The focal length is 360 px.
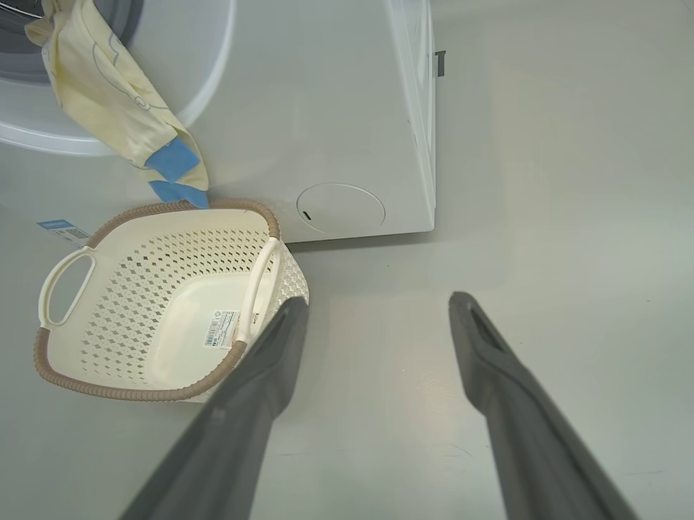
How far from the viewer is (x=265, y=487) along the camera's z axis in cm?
40.0

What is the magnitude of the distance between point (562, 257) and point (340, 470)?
352 millimetres

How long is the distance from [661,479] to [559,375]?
116mm

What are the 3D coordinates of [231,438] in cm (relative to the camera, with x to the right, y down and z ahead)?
(-2.0, 3.2, 6.5)

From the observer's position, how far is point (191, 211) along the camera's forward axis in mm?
458

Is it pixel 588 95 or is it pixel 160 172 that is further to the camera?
pixel 588 95

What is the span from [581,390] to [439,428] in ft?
0.49

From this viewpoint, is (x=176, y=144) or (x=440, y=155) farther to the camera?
(x=440, y=155)

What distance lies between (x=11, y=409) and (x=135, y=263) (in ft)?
1.10

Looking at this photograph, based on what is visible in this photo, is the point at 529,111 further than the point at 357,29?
Yes

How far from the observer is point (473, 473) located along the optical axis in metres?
0.34

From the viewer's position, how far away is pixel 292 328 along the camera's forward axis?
0.09m

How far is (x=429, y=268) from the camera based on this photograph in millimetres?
461

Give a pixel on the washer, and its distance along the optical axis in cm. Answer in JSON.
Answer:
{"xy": [329, 108], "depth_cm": 30.8}

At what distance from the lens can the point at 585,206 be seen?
0.43m

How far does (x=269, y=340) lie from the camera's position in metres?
0.09

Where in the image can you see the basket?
(134,393)

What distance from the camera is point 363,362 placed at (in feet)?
1.41

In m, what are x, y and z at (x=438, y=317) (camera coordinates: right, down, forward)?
(0.111, 0.070, 0.425)
